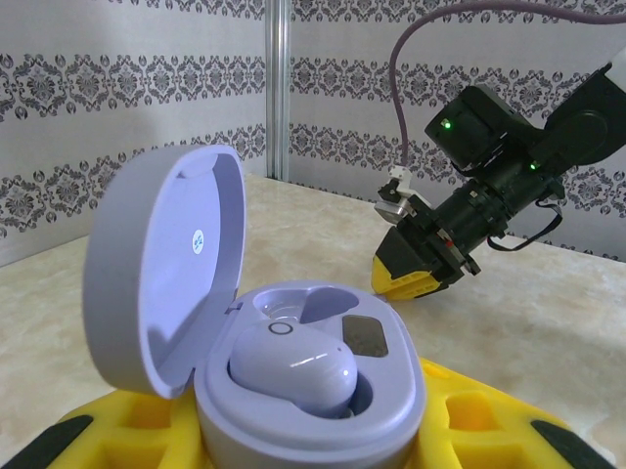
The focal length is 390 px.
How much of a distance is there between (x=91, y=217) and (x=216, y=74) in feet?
1.091

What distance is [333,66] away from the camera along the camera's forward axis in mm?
753

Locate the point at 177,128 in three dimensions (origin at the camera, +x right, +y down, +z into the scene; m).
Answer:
(-0.218, -0.184, 0.647)

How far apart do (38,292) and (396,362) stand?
1.556 ft

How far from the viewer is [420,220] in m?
0.372

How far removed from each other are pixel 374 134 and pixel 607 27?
37.6cm

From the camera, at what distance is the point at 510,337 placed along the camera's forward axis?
0.385 metres

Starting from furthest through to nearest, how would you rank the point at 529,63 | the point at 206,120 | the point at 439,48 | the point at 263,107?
the point at 263,107 → the point at 206,120 → the point at 439,48 → the point at 529,63

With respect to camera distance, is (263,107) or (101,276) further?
(263,107)

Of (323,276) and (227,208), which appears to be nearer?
(227,208)

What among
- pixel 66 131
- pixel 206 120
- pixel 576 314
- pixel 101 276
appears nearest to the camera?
pixel 101 276

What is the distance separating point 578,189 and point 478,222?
368 mm

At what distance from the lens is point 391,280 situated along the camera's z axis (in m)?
0.385

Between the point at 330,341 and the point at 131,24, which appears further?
the point at 131,24

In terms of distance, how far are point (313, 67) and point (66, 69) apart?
1.489ft

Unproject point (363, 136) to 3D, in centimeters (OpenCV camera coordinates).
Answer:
(11.4, -20.4, 77.2)

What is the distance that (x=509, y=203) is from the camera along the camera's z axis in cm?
36.3

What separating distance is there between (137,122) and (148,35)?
126 millimetres

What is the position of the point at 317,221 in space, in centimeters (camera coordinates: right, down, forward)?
(1.8, -2.7, 63.0)

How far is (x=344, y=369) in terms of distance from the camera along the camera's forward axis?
0.061 meters

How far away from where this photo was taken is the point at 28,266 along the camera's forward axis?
469 millimetres

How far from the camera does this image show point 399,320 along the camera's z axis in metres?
0.087

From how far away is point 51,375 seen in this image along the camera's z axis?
1.047 feet
